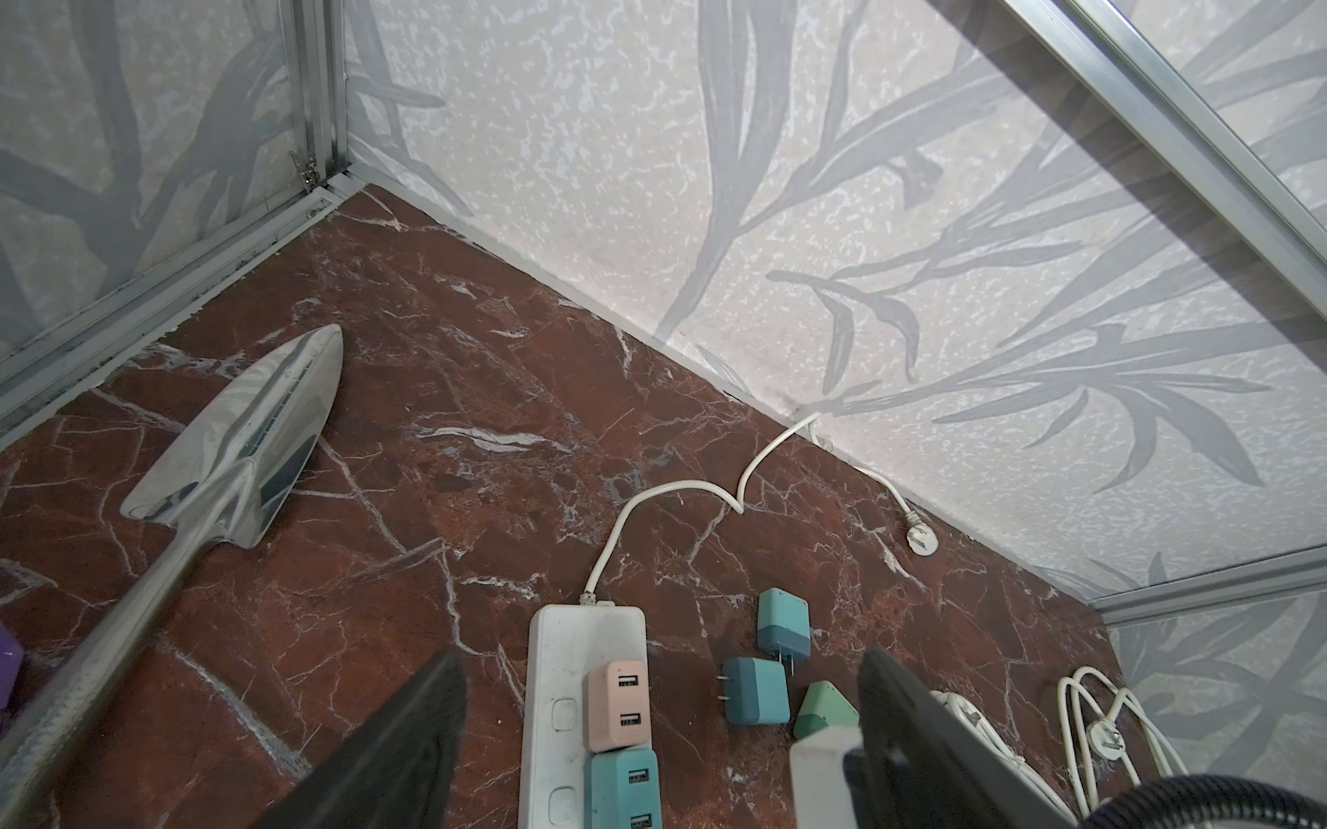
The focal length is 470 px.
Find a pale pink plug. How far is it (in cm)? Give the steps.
Location: (619, 683)
Edges: (588, 707), (648, 704)
Size in pixels = sqrt((648 - 588)**2 + (707 - 704)**2) = 60 px
Real size ~ 3.5 cm
Depth = focal length * real size / size in pixels = 470 * 3.5 / 60 = 27.4 cm
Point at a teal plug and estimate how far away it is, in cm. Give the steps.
Location: (753, 698)
Edges: (724, 691), (787, 691)
Size in pixels = 787 - 724 = 63 px
Real size ~ 5.1 cm
Depth = focal length * real size / size in pixels = 470 * 5.1 / 63 = 38.0 cm
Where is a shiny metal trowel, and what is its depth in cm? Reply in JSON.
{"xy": [214, 488], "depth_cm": 27.7}
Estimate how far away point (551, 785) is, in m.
0.267
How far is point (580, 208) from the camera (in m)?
0.485
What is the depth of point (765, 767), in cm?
36.0
